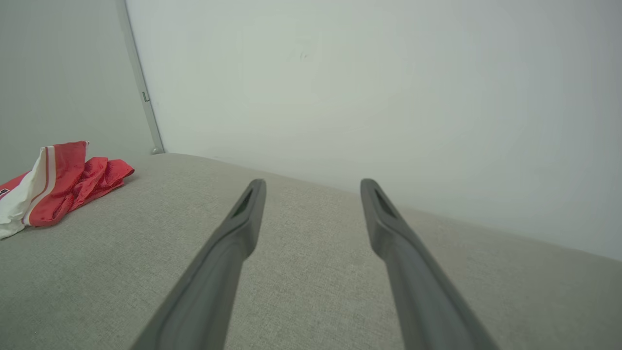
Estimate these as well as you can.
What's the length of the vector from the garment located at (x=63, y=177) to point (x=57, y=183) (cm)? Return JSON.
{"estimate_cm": 1.7}
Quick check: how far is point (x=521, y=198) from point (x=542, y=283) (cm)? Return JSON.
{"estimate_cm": 28.6}
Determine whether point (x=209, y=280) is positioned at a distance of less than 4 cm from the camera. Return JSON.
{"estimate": false}
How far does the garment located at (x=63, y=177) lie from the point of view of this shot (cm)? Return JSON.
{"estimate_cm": 41.8}
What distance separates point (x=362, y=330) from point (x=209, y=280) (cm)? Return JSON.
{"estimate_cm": 22.5}
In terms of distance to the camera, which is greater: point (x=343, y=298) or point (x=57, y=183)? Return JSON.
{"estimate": "point (x=57, y=183)"}
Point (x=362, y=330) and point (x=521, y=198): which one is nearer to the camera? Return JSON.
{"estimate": "point (x=362, y=330)"}
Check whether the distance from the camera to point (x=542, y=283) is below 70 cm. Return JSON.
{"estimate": true}
